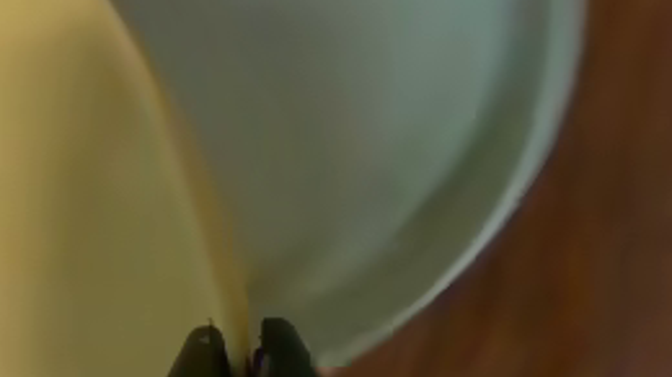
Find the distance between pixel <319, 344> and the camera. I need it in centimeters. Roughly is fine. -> Around 20 centimeters.
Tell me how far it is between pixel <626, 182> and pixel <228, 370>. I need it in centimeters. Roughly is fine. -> Around 13 centimeters.
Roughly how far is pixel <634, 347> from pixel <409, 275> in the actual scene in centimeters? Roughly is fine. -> Around 5 centimeters.
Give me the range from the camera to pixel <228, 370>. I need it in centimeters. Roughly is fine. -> Around 9 centimeters.
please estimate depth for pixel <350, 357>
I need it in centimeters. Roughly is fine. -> Around 20 centimeters.
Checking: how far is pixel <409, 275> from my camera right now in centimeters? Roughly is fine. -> Around 20 centimeters.
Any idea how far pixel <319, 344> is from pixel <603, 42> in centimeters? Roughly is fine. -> Around 9 centimeters.
